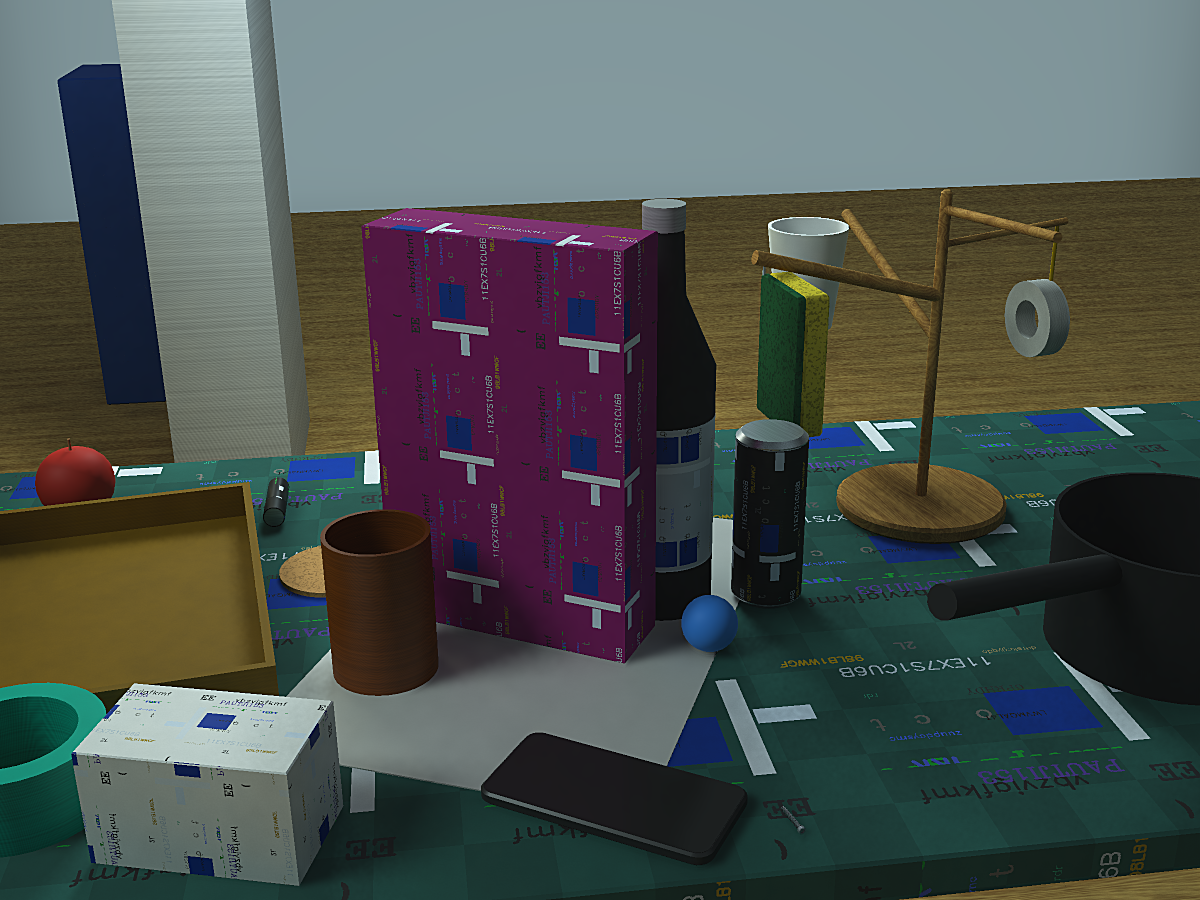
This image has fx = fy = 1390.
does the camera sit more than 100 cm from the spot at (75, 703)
No

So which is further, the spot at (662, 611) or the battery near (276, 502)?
battery near (276, 502)

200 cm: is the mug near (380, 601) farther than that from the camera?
No

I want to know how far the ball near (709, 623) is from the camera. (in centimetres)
96

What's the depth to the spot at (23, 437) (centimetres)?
319

